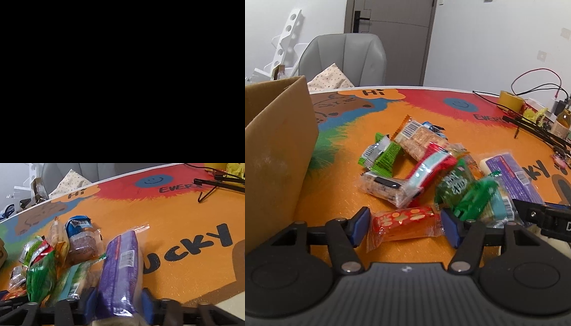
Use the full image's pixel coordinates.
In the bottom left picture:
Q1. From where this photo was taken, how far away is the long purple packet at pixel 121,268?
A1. approximately 147 millimeters

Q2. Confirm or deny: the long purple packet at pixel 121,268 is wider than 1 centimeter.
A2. yes

